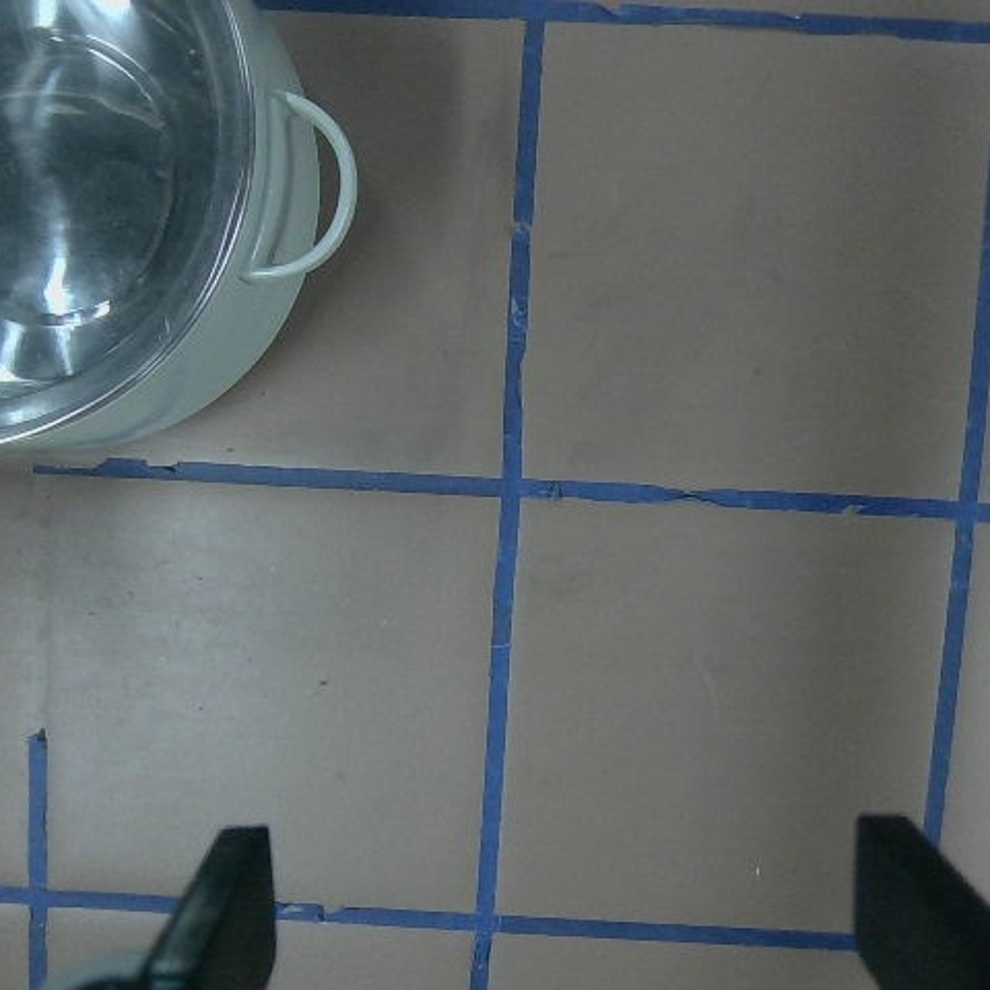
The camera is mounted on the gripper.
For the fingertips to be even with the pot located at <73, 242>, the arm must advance 0.26 m.
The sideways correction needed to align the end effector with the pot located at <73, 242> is 0.19 m left.
